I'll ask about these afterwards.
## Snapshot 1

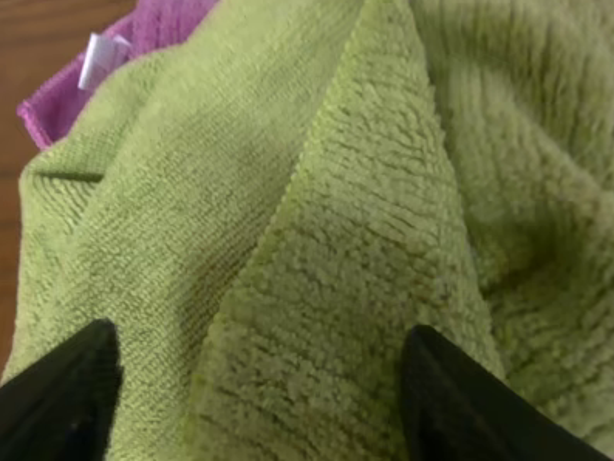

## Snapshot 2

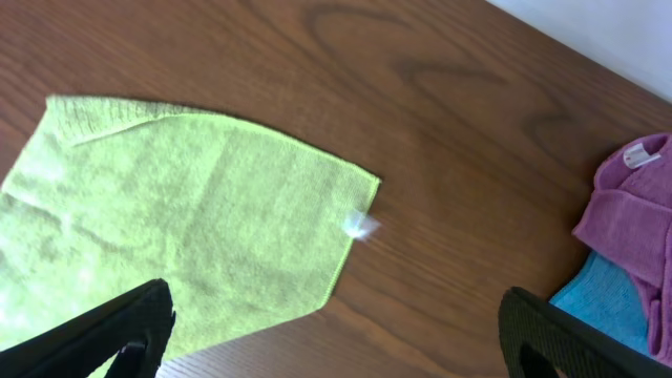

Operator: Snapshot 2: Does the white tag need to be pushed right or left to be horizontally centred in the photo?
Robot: Left
